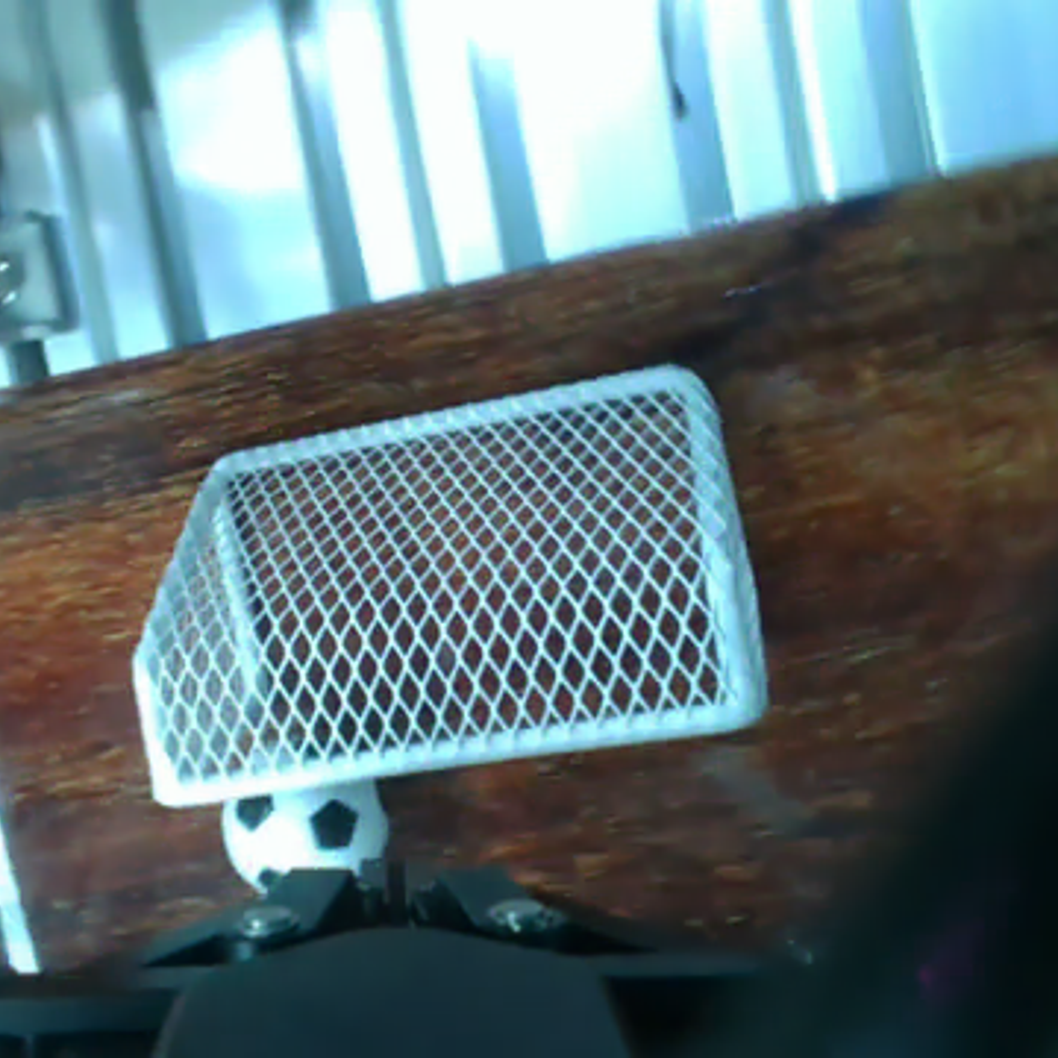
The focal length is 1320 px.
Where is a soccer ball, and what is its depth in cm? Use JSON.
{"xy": [307, 827], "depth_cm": 27.7}
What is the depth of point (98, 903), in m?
0.329
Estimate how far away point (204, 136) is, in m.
0.297
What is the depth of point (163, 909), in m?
0.325
